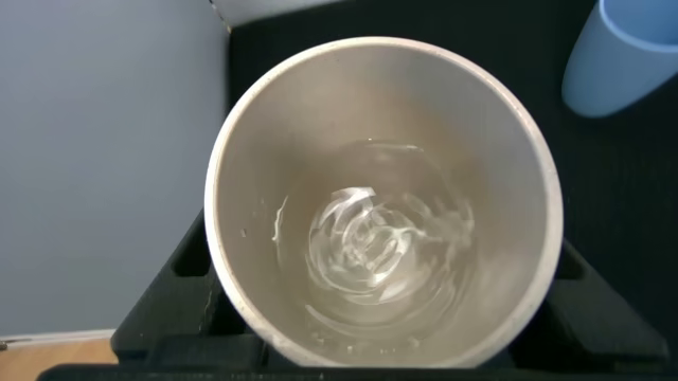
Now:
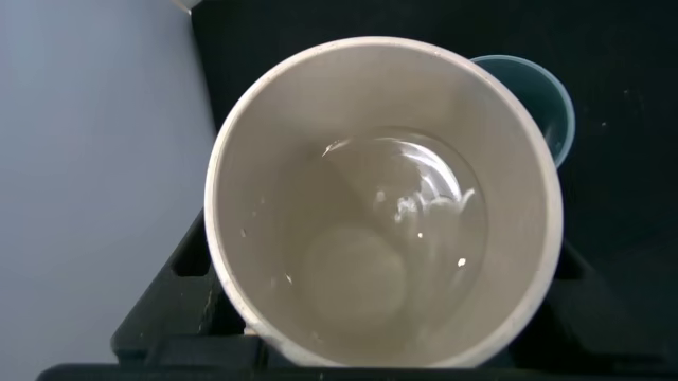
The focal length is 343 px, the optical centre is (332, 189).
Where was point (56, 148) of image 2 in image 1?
[102, 119]
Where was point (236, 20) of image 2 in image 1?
[271, 51]
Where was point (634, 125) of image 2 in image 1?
[571, 224]
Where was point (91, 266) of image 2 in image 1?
[104, 230]
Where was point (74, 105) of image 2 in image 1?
[123, 85]
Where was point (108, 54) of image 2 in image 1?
[159, 49]
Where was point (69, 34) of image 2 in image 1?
[133, 24]
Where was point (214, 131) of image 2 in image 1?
hidden
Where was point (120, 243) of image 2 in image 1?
[130, 217]
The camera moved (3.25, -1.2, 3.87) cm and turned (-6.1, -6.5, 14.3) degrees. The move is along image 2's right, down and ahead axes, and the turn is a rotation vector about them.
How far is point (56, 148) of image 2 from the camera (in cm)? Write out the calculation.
In image 1: (102, 119)
Lens distortion: small
Without the rotation = (102, 119) rotated by (6.1, 6.5, -14.3) degrees = (137, 139)
Parallax in x = 137 − 56 = 81 px
Pixels from centre = 137 − 332 = -195 px
Depth = (focal length × move right − pixels from centre × move ahead) / parallax = (343 × 3.25 − (-195) × 3.87) / 81 = (1114.75 − (-754.65)) / 81 = 1869.4 / 81 = 23.1 cm
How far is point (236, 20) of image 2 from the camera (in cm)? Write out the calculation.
In image 1: (271, 51)
Lens distortion: small
Without the rotation = (271, 51) rotated by (6.1, 6.5, -14.3) degrees = (271, 26)
Parallax in x = 271 − 236 = 35 px
Pixels from centre = 271 − 332 = -61 px
Depth = (focal length × move right − pixels from centre × move ahead) / parallax = (343 × 3.25 − (-61) × 3.87) / 35 = (1114.75 − (-236.07)) / 35 = 1350.82 / 35 = 38.6 cm
